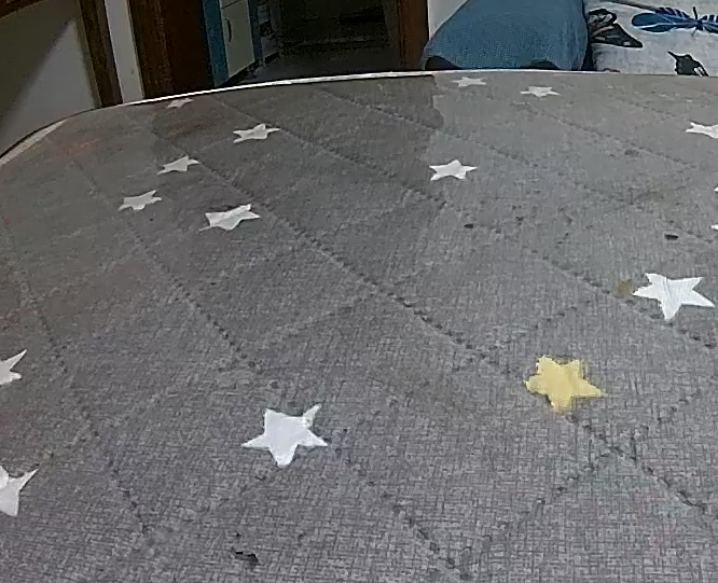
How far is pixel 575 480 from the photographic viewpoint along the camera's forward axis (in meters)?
0.17

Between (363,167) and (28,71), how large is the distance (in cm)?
214.6

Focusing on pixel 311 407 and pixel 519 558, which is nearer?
pixel 519 558

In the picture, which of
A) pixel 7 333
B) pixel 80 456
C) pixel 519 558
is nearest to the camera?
pixel 519 558

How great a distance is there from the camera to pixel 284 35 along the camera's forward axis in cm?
352.2

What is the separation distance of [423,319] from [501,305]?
0.079 ft

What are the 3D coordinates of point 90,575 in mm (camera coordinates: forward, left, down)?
(170, 64, 61)

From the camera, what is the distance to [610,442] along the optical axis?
0.18 meters

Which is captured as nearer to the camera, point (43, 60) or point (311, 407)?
point (311, 407)

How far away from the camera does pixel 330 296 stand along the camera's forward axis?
0.857ft

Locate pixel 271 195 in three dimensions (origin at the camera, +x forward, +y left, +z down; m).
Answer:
(0.345, 0.039, -0.041)

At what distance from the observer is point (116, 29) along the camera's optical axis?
2.08 m

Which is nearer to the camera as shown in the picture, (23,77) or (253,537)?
(253,537)

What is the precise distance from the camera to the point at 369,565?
160 mm

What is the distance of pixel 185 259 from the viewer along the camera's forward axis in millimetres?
306

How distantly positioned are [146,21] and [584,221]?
203.7 centimetres

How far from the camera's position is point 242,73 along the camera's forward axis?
317.0 centimetres

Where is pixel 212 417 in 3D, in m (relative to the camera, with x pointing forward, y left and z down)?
(0.214, 0.040, 0.033)

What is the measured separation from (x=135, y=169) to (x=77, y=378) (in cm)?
19.5

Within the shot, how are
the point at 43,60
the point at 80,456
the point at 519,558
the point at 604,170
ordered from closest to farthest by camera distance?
the point at 519,558 < the point at 80,456 < the point at 604,170 < the point at 43,60

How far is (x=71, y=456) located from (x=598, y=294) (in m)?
0.16

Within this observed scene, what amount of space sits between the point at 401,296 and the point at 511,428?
7.4 centimetres

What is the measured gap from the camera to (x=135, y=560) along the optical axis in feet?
0.56
